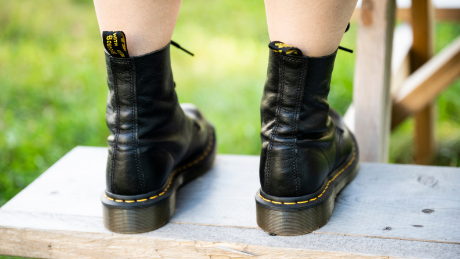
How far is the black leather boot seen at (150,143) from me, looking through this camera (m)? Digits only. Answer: 0.688
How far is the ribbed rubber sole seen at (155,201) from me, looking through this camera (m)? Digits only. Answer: 0.686
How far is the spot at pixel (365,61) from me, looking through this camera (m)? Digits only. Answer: 0.904
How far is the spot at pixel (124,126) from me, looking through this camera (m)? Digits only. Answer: 0.674
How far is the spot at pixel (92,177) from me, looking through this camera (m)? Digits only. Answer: 0.832
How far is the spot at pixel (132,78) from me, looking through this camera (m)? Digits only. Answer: 0.659
